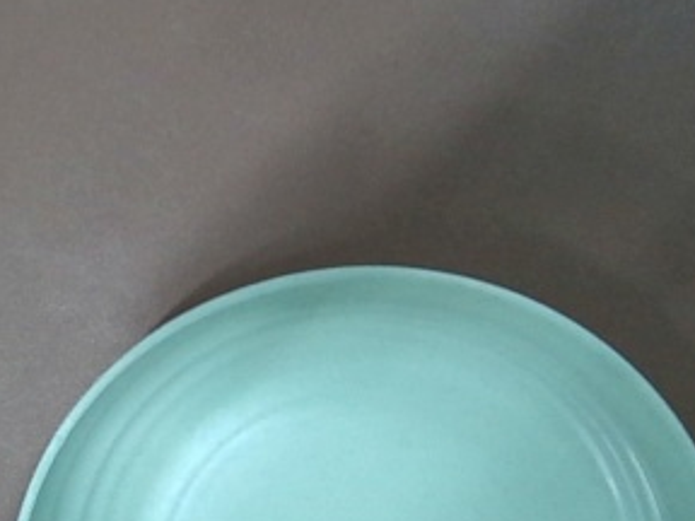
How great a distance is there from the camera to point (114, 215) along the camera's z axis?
0.264 m

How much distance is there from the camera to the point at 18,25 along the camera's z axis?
258 millimetres

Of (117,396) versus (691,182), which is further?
(691,182)

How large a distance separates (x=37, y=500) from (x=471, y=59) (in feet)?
0.555

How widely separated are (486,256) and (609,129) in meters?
0.048

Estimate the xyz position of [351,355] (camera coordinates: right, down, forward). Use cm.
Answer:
(0.1, 2.7, 26.3)

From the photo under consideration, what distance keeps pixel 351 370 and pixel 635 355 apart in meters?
0.082

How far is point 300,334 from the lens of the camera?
260 mm

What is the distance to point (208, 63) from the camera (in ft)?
0.858

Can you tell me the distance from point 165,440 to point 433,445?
0.077m

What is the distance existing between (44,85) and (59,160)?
0.82 inches

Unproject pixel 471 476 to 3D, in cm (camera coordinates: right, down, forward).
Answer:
(3.6, 6.3, 26.9)

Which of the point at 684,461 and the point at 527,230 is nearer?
the point at 684,461

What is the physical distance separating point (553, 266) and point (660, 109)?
0.051 meters

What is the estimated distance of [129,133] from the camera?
0.262 m

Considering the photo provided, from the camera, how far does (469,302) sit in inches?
9.73

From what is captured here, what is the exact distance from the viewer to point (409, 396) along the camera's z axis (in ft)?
0.873

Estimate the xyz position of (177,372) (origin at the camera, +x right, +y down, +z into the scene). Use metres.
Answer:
(-0.047, 0.031, 0.256)

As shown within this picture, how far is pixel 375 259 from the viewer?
269mm

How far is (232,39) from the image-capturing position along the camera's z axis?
26.1 cm
